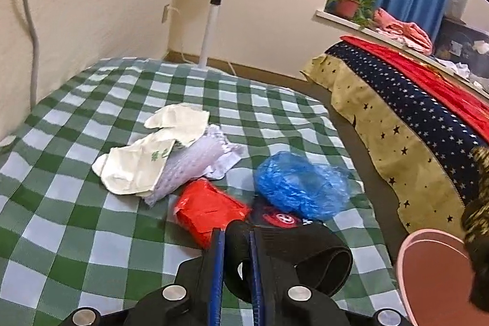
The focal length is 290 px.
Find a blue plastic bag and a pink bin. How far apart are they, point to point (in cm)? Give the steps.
Blue plastic bag: at (302, 184), depth ≈ 31.9 cm
Pink bin: at (452, 310), depth ≈ 33.8 cm
Gap across the image ≈ 35.3 cm
Depth gap = 33.8 - 31.9 = 1.9 cm
Straight-line distance = √(gap across the image² + depth gap²) = √(35.3² + 1.9²) = 35.4 cm
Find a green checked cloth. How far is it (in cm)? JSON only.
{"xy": [0, 234], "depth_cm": 16.9}
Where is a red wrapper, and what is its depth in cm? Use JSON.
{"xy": [209, 210], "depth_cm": 24.7}
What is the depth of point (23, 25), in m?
0.26
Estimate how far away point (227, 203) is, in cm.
26.4
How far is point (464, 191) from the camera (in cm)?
40.3
